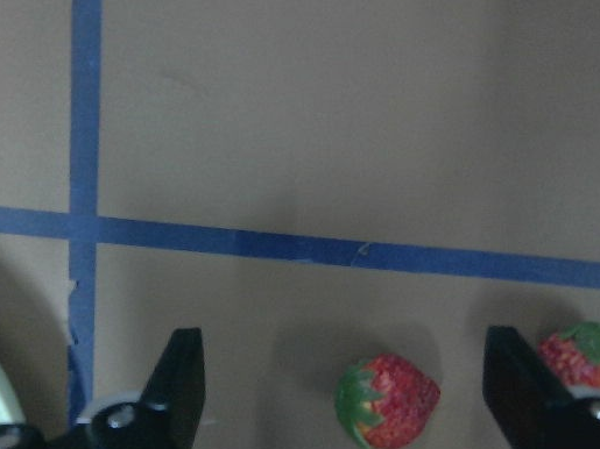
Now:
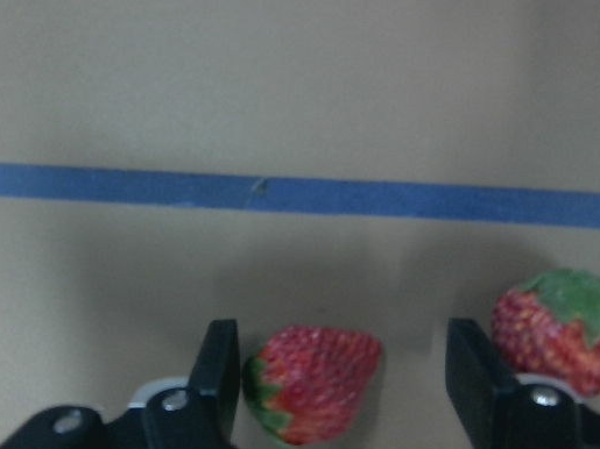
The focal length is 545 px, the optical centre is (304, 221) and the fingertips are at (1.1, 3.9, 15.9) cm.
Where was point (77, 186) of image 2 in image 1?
[217, 243]
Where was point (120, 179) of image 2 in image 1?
[254, 239]
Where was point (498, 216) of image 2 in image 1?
[542, 279]
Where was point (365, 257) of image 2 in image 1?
[442, 305]
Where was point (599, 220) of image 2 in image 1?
out of view
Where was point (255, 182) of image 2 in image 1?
[361, 245]
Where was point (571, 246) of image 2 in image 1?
[595, 303]
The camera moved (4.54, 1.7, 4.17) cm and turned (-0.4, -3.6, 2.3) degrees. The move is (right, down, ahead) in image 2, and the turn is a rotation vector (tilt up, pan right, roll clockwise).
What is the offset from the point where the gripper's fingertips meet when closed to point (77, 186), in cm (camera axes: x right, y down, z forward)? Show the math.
Match in image 1: (217, 243)
Lens distortion: small
With the camera's turn undone = (217, 243) rotated by (0.4, 3.6, -2.3) degrees = (253, 242)
Shift in x = 253 - 77 = 176 px
Pixels from centre = 253 - 304 = -51 px
Depth = (focal length * move right - pixels from centre * move ahead) / shift = (545 * 4.54 - (-51) * 4.17) / 176 = (2474.3 - (-212.67)) / 176 = 2686.97 / 176 = 15.3 cm
Right of the camera = (x - centre x) * depth / focal length = (77 - 304) * 15.3 / 545 = -6.4 cm
Down from the camera = (y - centre y) * depth / focal length = (186 - 221) * 15.3 / 545 = -1.0 cm
Offset = (right, down, depth) - fingertips = (-6.4, -1.0, 15.3) - (1.1, 3.9, 15.9) = (-7.5, -4.9, -0.6) cm
If I closed now, would that point be between the fingertips? no
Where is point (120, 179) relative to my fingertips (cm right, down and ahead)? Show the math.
Match in image 1: (254, 239)
Lens distortion: small
With the camera's turn undone = (254, 239) rotated by (0.4, 3.6, -2.3) degrees = (289, 236)
Shift in x = 289 - 120 = 169 px
Pixels from centre = 289 - 304 = -15 px
Depth = (focal length * move right - pixels from centre * move ahead) / shift = (545 * 4.54 - (-15) * 4.17) / 169 = (2474.3 - (-62.55)) / 169 = 2536.85 / 169 = 15.0 cm
Right of the camera = (x - centre x) * depth / focal length = (120 - 304) * 15.0 / 545 = -5.1 cm
Down from the camera = (y - centre y) * depth / focal length = (179 - 221) * 15.0 / 545 = -1.2 cm
Offset = (right, down, depth) - fingertips = (-5.1, -1.2, 15.0) - (1.1, 3.9, 15.9) = (-6.2, -5.1, -0.9) cm
If I closed now, would that point be between the fingertips? no
